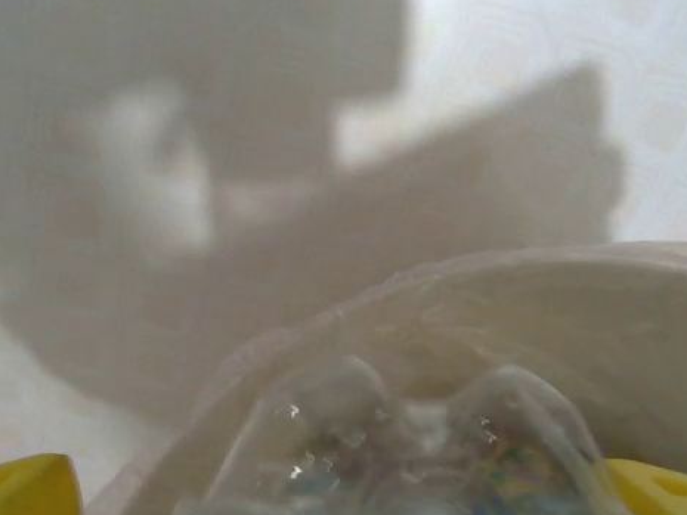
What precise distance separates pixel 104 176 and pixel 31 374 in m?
0.153

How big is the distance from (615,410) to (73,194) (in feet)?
0.889

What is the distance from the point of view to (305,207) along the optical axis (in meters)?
0.307

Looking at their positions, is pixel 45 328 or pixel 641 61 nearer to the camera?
pixel 641 61

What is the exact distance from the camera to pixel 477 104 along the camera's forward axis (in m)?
0.285

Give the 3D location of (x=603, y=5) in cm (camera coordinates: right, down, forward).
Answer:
(11.7, -11.4, 26.4)

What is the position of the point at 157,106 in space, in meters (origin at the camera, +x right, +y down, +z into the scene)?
(-0.088, -0.071, 0.272)

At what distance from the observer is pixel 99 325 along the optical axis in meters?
0.340

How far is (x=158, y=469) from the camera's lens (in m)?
0.222

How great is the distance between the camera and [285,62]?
0.266m

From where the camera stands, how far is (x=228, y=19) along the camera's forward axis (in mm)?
253

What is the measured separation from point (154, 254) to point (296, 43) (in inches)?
5.39

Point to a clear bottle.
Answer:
(417,496)

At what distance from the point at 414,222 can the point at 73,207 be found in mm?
180

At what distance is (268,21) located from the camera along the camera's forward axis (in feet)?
0.837

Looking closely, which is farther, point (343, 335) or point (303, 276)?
point (303, 276)

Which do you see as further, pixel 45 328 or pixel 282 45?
pixel 45 328

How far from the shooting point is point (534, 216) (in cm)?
32.2
